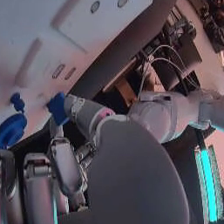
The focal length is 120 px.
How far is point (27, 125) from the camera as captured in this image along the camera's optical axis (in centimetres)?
20.7

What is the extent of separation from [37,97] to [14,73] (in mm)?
79

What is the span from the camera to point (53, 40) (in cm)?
11.0

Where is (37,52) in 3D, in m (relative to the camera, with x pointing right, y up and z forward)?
(-0.070, 0.051, 0.098)

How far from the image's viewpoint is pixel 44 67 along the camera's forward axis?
125 millimetres

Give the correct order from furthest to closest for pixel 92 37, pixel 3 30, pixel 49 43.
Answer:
pixel 92 37
pixel 49 43
pixel 3 30

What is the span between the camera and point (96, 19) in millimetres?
134

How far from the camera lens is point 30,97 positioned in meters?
0.149

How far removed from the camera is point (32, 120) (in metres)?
0.216

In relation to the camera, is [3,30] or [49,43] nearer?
[3,30]

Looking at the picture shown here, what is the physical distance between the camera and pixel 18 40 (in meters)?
0.074

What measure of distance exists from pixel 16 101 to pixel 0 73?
0.047 m

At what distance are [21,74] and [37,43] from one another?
3.3 centimetres

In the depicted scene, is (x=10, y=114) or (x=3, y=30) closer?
(x=3, y=30)

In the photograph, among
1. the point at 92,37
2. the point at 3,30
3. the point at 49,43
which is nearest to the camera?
the point at 3,30

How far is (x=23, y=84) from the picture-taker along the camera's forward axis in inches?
4.25

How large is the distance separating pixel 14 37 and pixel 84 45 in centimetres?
10.3

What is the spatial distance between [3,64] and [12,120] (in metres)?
0.090

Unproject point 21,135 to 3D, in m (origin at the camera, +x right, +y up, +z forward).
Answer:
(-0.152, -0.026, 0.159)

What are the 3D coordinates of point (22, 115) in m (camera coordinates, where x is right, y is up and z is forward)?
(-0.140, 0.002, 0.151)

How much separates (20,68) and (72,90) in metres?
0.190

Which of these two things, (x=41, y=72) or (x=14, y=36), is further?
(x=41, y=72)

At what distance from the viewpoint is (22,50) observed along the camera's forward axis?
3.32 inches
